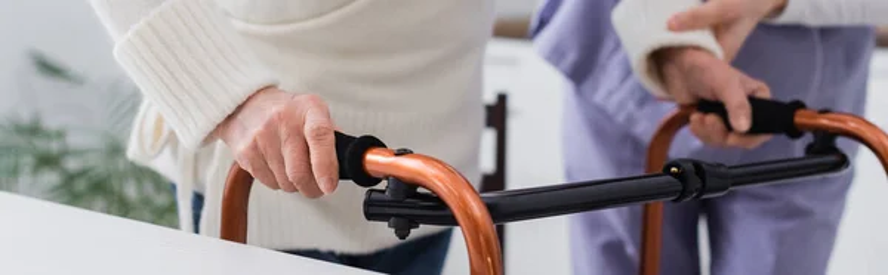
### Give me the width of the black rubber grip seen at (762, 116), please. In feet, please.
0.1ft

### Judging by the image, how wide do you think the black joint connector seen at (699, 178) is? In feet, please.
0.1ft

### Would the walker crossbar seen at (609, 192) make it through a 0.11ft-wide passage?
Yes

